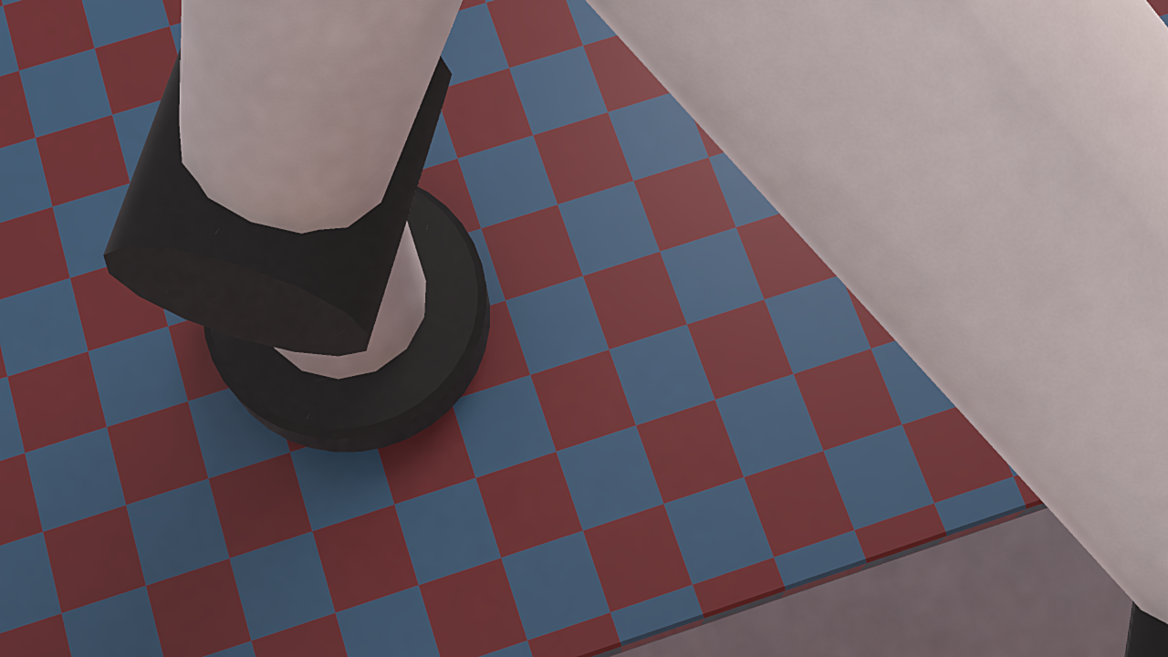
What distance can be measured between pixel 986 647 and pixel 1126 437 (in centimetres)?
123.9

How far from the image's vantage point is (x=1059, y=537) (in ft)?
4.994

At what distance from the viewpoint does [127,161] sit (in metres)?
0.851

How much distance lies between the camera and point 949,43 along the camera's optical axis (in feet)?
0.929

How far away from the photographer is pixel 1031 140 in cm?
28.9

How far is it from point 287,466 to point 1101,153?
57.0cm

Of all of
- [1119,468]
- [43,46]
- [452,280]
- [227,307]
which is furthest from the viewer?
[43,46]

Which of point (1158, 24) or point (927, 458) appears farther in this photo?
point (927, 458)

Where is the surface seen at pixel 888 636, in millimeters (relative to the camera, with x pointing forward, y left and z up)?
(1495, -285, -288)

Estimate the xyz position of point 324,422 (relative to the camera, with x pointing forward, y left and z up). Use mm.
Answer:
(768, 125, -45)

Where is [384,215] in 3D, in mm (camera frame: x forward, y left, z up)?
(614, 77, 43)

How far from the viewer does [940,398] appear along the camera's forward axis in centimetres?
80.4

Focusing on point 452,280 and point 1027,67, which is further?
point 452,280

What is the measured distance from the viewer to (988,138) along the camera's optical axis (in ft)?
0.947

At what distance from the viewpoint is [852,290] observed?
0.337 m

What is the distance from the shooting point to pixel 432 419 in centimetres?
79.3

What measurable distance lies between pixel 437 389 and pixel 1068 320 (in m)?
0.499

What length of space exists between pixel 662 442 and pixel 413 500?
0.127 metres

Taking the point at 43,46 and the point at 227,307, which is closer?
the point at 227,307

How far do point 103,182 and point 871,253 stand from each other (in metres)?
0.623

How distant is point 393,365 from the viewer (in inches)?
30.58

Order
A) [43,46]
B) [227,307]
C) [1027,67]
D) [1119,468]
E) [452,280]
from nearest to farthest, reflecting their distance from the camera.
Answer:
[1027,67] < [1119,468] < [227,307] < [452,280] < [43,46]

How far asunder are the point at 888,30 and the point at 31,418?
0.630m
